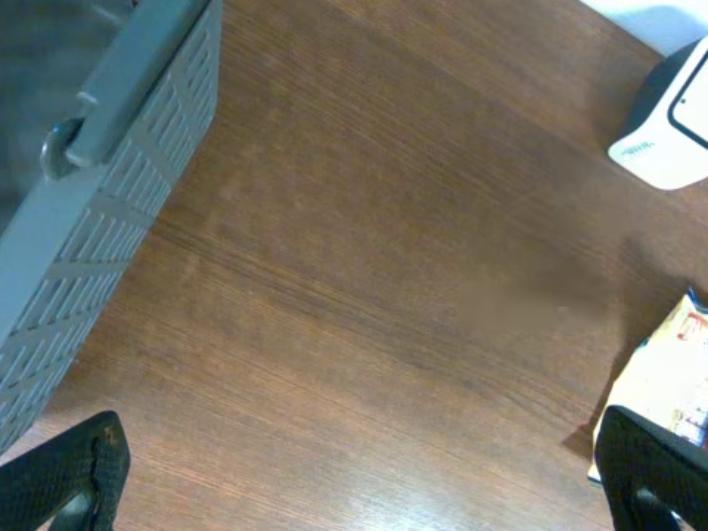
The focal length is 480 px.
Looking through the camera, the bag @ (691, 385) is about 47cm away.
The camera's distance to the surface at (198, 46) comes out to 25cm.
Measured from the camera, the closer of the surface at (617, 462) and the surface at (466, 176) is the surface at (617, 462).
